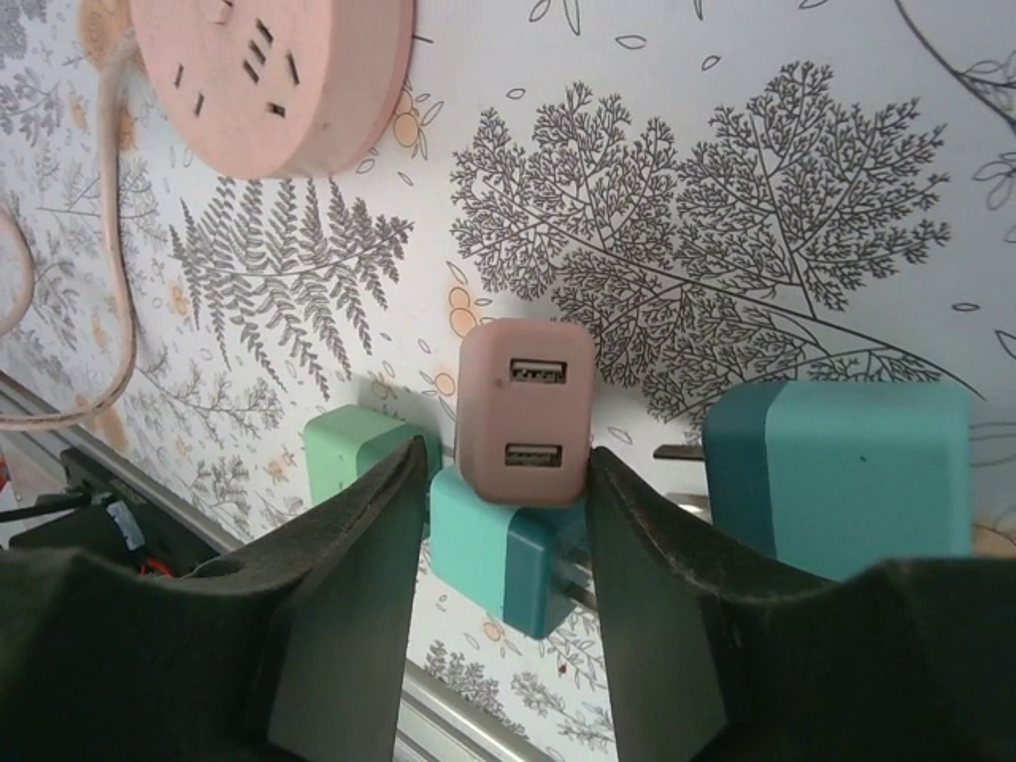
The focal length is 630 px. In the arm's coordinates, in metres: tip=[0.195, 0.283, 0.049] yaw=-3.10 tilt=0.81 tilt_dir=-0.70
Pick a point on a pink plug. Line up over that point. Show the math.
Pink plug: at (524, 413)
Spot straight below the gripper: (503, 458)
Gap right in the image ≈ 0.009 m
Gap up in the image ≈ 0.015 m
Image right, in the arm's axes = (cos(yaw), sin(yaw)) = (cos(-3.10), sin(-3.10)) = (-0.999, -0.042)
Image up, in the arm's axes = (-sin(yaw), cos(yaw)) = (0.042, -0.999)
Move = gap right · image right + gap up · image up = 0.009 · (-0.999, -0.042) + 0.015 · (0.042, -0.999) = (-0.008, -0.015) m
Target = tip + move = (0.195, 0.283) + (-0.008, -0.015) = (0.187, 0.268) m
Distance to move = √((-0.008)² + (-0.015)²) = 0.017 m
Lined up to begin with (within 0.02 m)? 0.017 < 0.02, so yes
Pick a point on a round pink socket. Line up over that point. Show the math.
Round pink socket: at (278, 80)
Spot straight below the gripper: (503, 458)
Gap right in the image ≈ -0.081 m
Gap up in the image ≈ 0.086 m
Image right, in the arm's axes = (cos(yaw), sin(yaw)) = (cos(-3.10), sin(-3.10)) = (-0.999, -0.042)
Image up, in the arm's axes = (-sin(yaw), cos(yaw)) = (0.042, -0.999)
Move = gap right · image right + gap up · image up = -0.081 · (-0.999, -0.042) + 0.086 · (0.042, -0.999) = (0.085, -0.083) m
Target = tip + move = (0.195, 0.283) + (0.085, -0.083) = (0.280, 0.200) m
Distance to move = √(0.085² + (-0.083)²) = 0.119 m
Lined up to begin with (within 0.02 m)? 0.119 ≥ 0.02, so no
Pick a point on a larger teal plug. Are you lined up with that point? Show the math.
Larger teal plug: at (842, 477)
Spot straight below the gripper: (503, 458)
Gap right in the image ≈ 0.070 m
Gap up in the image ≈ 0.013 m (measured parallel to the ground, though from here the point appears below the landing spot)
Image right, in the arm's axes = (cos(yaw), sin(yaw)) = (cos(-3.10), sin(-3.10)) = (-0.999, -0.042)
Image up, in the arm's axes = (-sin(yaw), cos(yaw)) = (0.042, -0.999)
Move = gap right · image right + gap up · image up = 0.070 · (-0.999, -0.042) + 0.013 · (0.042, -0.999) = (-0.069, -0.016) m
Target = tip + move = (0.195, 0.283) + (-0.069, -0.016) = (0.126, 0.267) m
Distance to move = √((-0.069)² + (-0.016)²) = 0.071 m
Lined up (within 0.02 m)? 0.071 ≥ 0.02, so no
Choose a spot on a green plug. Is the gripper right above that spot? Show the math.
Green plug: at (357, 453)
Spot straight below the gripper: (503, 458)
Gap right in the image ≈ -0.068 m
Gap up in the image ≈ -0.024 m
Image right, in the arm's axes = (cos(yaw), sin(yaw)) = (cos(-3.10), sin(-3.10)) = (-0.999, -0.042)
Image up, in the arm's axes = (-sin(yaw), cos(yaw)) = (0.042, -0.999)
Move = gap right · image right + gap up · image up = -0.068 · (-0.999, -0.042) + (-0.024) · (0.042, -0.999) = (0.067, 0.027) m
Target = tip + move = (0.195, 0.283) + (0.067, 0.027) = (0.262, 0.310) m
Distance to move = √(0.067² + 0.027²) = 0.072 m
Lined up (within 0.02 m)? 0.072 ≥ 0.02, so no
